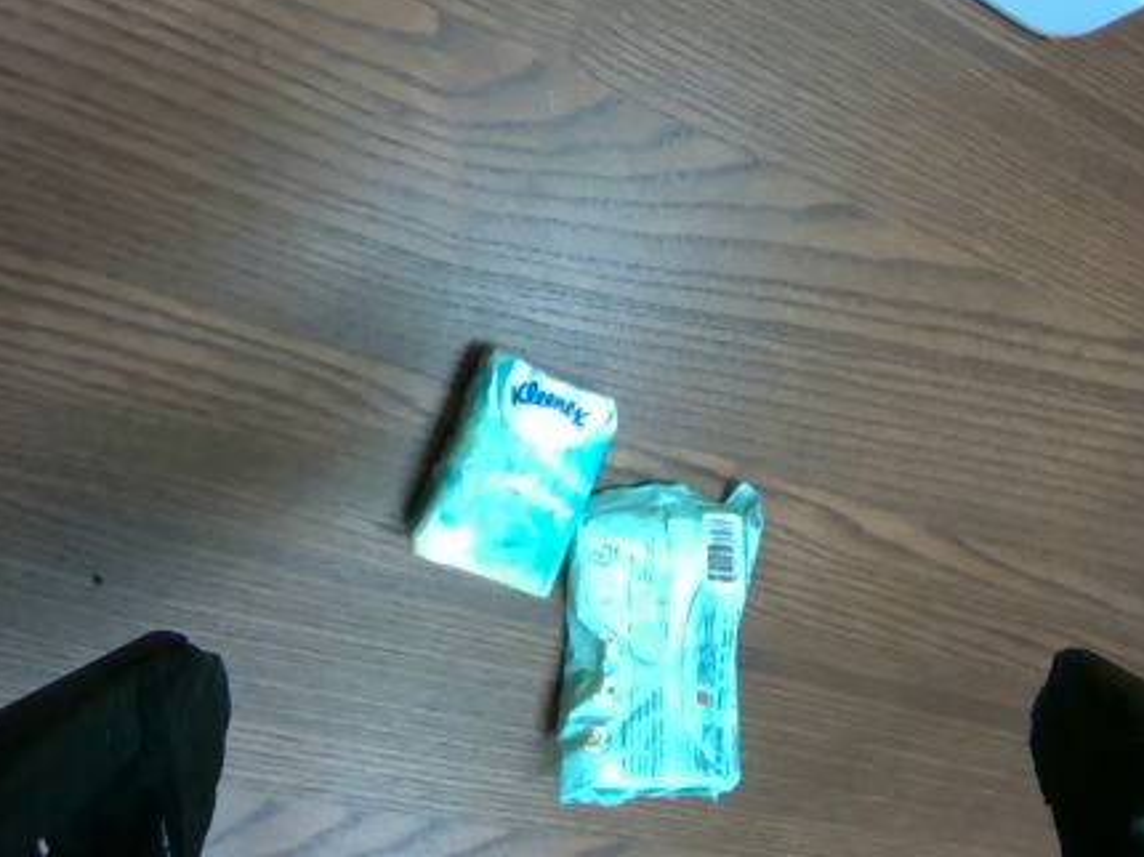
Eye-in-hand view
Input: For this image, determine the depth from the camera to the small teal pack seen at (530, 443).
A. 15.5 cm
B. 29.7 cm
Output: B. 29.7 cm
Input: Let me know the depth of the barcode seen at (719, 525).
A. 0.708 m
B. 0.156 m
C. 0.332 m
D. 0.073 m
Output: C. 0.332 m
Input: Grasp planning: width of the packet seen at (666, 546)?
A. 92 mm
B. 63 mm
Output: B. 63 mm
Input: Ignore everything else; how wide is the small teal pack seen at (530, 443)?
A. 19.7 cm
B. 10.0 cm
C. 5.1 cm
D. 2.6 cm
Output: C. 5.1 cm
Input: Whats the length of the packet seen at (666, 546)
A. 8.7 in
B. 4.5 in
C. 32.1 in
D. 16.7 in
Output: B. 4.5 in
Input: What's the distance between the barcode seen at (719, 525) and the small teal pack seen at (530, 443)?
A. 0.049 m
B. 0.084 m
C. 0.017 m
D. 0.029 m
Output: B. 0.084 m
